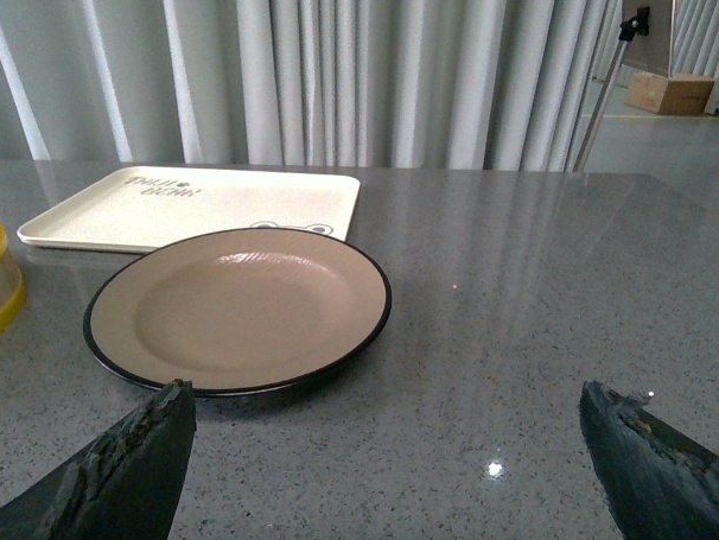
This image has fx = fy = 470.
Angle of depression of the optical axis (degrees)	29
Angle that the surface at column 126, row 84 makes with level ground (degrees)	88
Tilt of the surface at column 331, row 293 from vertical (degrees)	55
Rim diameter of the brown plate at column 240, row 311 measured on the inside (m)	0.205
